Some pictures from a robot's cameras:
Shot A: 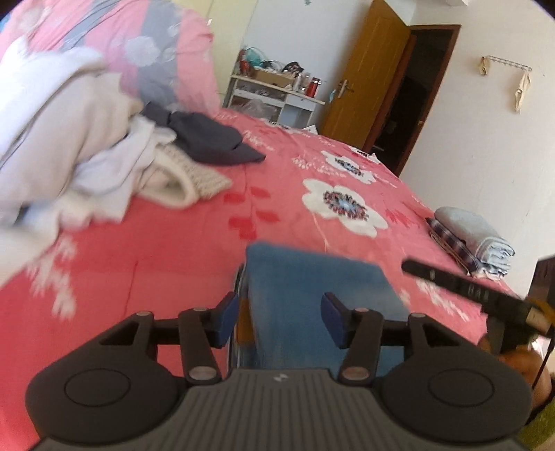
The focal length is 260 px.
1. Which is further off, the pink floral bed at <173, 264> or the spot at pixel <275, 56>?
the spot at pixel <275, 56>
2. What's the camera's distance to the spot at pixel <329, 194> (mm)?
658mm
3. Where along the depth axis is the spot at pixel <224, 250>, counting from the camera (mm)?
357mm
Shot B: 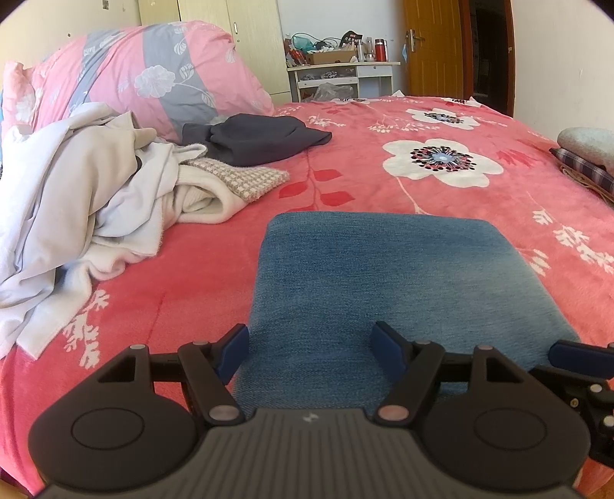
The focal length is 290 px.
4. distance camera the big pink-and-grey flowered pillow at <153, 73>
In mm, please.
570mm
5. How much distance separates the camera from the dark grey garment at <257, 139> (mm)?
540mm
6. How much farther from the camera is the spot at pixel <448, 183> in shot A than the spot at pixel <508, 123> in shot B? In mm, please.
903mm
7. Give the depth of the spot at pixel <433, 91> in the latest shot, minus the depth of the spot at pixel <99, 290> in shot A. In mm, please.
1703mm
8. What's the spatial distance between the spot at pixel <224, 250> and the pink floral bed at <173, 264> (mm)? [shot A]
80mm
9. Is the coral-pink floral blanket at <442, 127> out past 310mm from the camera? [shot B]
yep
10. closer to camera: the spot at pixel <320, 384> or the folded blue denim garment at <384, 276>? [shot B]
the spot at pixel <320, 384>
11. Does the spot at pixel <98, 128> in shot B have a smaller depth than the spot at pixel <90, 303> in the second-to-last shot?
nope
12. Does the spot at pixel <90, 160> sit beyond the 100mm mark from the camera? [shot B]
yep
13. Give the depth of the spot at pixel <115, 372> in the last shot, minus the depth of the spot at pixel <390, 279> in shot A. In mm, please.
-350mm
